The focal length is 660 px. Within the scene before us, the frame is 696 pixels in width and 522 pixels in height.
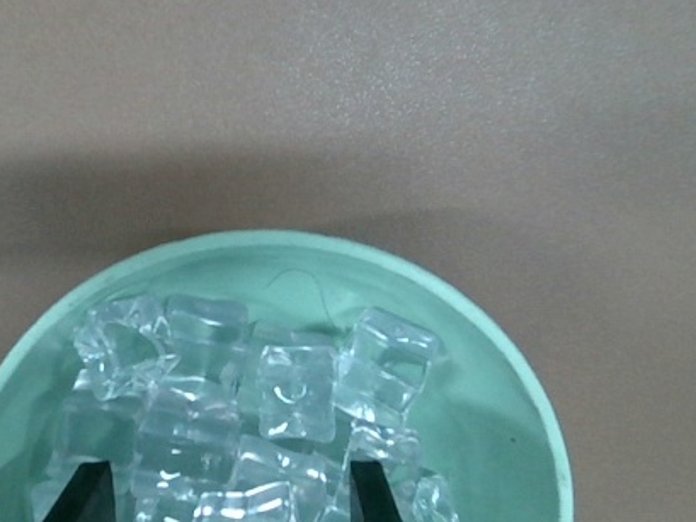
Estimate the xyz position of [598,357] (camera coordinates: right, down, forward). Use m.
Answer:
(0.073, 0.029, 0.205)

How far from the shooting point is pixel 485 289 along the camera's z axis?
197mm

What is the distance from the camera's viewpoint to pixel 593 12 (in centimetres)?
18.5

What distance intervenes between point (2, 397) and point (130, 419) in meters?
0.037

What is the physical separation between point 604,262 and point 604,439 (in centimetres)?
5.5

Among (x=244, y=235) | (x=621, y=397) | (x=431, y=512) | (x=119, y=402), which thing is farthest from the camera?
(x=621, y=397)

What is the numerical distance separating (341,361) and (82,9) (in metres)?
0.117

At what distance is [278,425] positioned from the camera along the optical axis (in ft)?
0.567

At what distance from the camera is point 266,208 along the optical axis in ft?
0.606

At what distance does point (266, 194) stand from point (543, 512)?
106 millimetres

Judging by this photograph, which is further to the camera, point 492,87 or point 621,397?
point 621,397

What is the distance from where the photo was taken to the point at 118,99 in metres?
0.174

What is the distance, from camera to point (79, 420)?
0.159 meters

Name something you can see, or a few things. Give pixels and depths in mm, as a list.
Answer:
- bowl [499,403]: 163 mm

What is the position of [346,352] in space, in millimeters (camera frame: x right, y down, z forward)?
(-1, 24, 176)

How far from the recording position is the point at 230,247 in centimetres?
13.7

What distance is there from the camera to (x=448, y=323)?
0.157 m

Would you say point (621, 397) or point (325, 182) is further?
point (621, 397)
